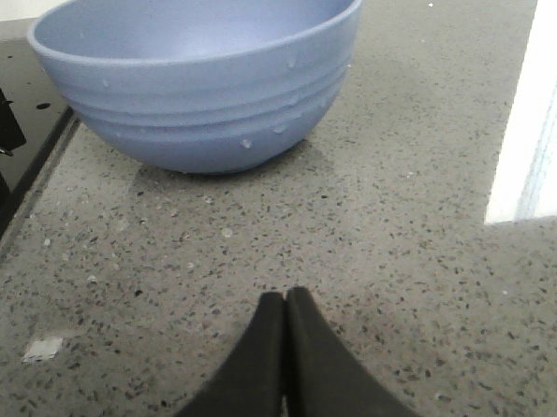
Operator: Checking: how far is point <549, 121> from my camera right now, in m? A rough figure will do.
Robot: 0.25
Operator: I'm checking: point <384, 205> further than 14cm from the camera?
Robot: Yes.
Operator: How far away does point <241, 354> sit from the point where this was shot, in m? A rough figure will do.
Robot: 0.08
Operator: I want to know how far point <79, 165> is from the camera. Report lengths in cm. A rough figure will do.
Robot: 25
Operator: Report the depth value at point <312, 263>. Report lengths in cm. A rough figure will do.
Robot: 18
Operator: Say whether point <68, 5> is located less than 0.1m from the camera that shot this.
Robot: No.
